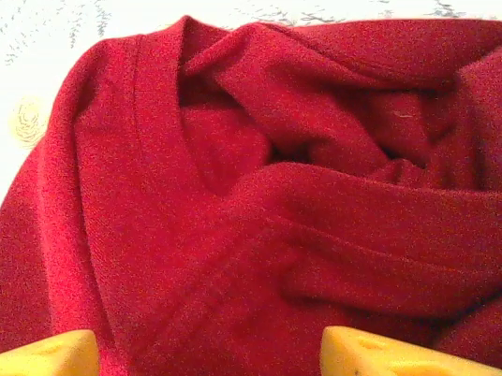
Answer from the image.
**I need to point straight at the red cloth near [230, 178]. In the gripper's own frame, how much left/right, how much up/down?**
0.9 cm right; 2.2 cm up

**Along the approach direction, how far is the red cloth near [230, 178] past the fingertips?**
6.3 cm

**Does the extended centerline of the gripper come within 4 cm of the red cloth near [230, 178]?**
yes

